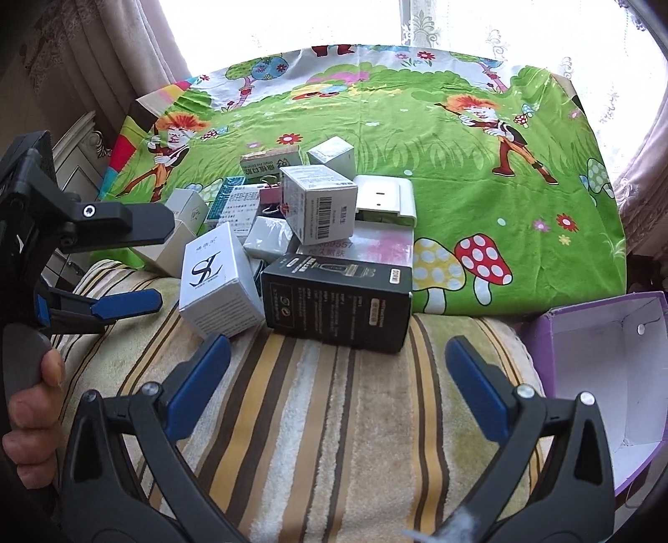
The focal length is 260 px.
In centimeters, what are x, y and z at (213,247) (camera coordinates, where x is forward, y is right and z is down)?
(16.5, -8.7, -0.8)

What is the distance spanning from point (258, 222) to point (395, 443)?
0.626ft

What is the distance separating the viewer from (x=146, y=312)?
14.9 cm

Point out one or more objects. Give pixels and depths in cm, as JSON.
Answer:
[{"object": "green cartoon-print cloth", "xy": [459, 167], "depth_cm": 27.9}, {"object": "black box", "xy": [338, 305], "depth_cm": 13.3}, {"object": "striped towel", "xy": [334, 418], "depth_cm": 10.2}]

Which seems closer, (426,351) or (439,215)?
(426,351)

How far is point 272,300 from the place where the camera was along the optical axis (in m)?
0.14

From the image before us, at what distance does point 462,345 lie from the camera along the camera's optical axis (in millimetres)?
94

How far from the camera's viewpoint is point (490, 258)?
8.41 inches

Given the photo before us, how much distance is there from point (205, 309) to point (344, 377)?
0.278 ft

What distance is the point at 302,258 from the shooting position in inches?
6.22

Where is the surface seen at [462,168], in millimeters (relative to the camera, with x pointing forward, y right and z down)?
(278, 155, -113)

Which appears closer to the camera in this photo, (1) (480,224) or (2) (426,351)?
(2) (426,351)

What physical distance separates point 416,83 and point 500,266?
0.43m

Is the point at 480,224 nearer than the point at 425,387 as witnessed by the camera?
No

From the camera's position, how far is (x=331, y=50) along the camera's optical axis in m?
0.48

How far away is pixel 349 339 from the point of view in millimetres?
139

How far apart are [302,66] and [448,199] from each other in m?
0.52

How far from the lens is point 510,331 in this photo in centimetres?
17.6
